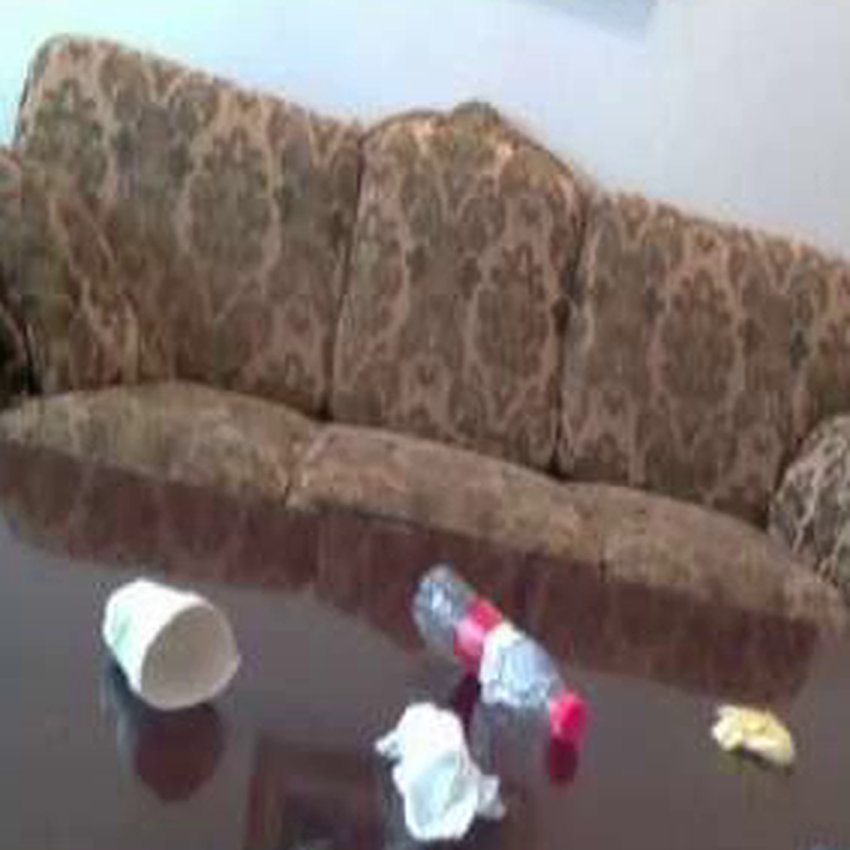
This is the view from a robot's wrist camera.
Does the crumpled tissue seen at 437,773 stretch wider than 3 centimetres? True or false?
true
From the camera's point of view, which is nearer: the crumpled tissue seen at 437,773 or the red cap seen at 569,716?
the crumpled tissue
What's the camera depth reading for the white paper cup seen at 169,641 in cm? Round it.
76 centimetres
